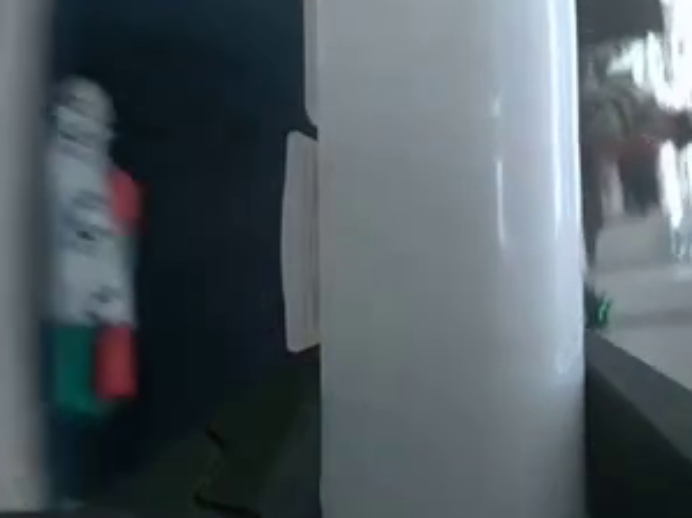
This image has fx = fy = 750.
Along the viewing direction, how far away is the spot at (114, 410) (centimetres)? 47.3
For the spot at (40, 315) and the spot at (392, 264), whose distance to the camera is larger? spot at (40, 315)
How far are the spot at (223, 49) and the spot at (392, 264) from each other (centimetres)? 35.3
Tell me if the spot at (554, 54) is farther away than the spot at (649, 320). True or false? false
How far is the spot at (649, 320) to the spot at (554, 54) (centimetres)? 412.9
